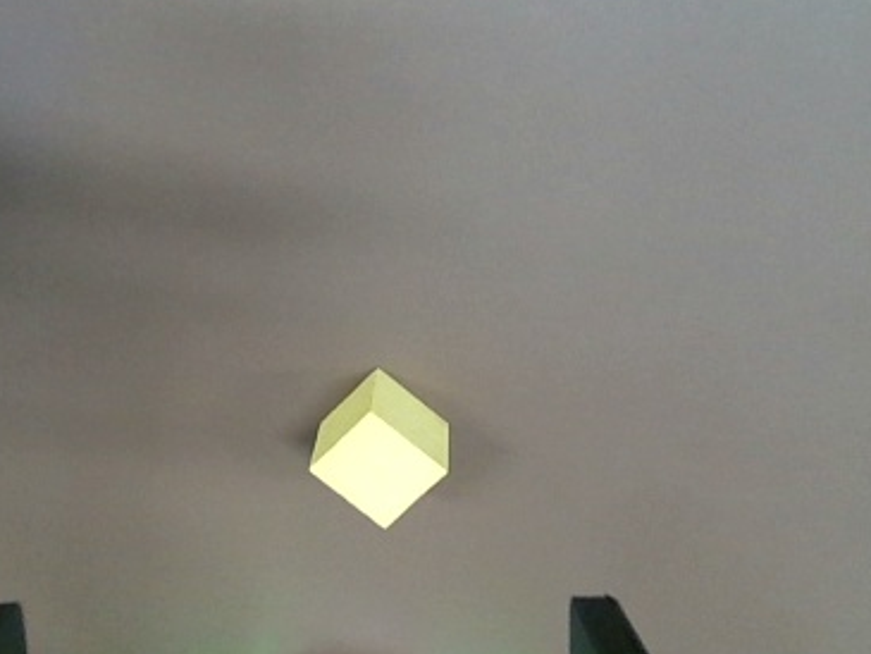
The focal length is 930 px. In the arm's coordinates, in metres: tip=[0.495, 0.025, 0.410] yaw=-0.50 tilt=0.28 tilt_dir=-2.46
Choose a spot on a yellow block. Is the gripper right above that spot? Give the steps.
Yellow block: pixel (385, 447)
Where the gripper would land: (409, 126)
Gap right in the image ≈ -0.011 m
Gap up in the image ≈ -0.186 m
Image right, in the arm's axes = (cos(yaw), sin(yaw)) = (cos(-0.50), sin(-0.50)) = (0.878, -0.479)
Image up, in the arm's axes = (-sin(yaw), cos(yaw)) = (0.479, 0.878)
Move = gap right · image right + gap up · image up = -0.011 · (0.878, -0.479) + (-0.186) · (0.479, 0.878) = (-0.099, -0.158) m
Goal = tip + move = (0.495, 0.025) + (-0.099, -0.158) = (0.396, -0.133) m
Distance to move = √((-0.099)² + (-0.158)²) = 0.186 m
Lined up (within 0.02 m)? 0.186 ≥ 0.02, so no
